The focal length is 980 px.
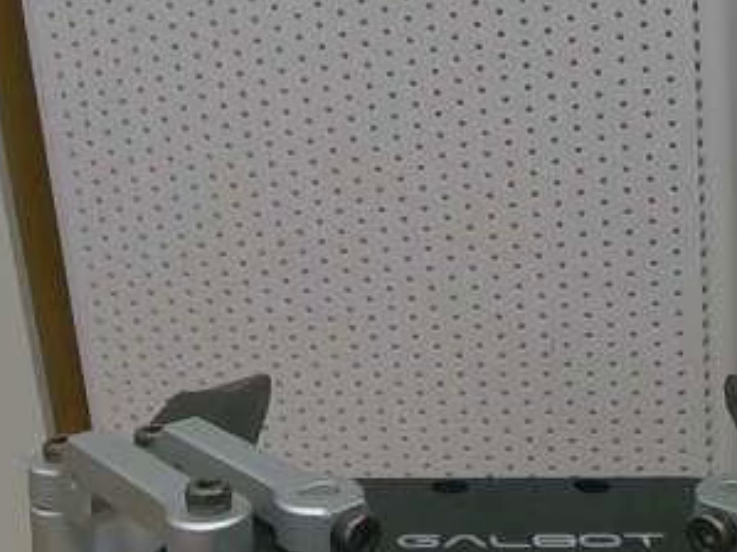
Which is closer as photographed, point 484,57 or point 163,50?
point 484,57

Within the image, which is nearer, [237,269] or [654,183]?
[654,183]

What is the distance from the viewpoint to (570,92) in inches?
26.75

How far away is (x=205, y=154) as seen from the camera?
2.518 feet

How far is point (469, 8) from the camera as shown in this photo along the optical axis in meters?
0.679

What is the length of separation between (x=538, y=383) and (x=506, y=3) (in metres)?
0.290

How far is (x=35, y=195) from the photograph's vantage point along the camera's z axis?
88.0cm

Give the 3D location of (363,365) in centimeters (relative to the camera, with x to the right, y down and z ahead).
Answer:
(-0.2, 7.0, 78.8)

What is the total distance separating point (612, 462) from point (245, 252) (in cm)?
33.0

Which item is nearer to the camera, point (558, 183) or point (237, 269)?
point (558, 183)

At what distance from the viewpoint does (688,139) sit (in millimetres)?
668

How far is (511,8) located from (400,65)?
0.092 metres

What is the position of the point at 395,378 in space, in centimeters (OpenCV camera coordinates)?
(2.3, 7.9, 78.5)

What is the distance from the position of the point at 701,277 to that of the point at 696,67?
0.504 feet

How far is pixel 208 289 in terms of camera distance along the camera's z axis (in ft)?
2.637

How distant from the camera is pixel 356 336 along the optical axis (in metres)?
0.782

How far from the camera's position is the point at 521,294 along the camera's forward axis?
28.96 inches

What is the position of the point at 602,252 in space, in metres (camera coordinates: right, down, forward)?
(0.174, -0.018, 0.709)

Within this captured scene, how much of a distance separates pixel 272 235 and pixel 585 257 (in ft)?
0.802

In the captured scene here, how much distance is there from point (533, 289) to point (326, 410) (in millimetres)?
201

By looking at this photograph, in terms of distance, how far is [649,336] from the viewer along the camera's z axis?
720 mm
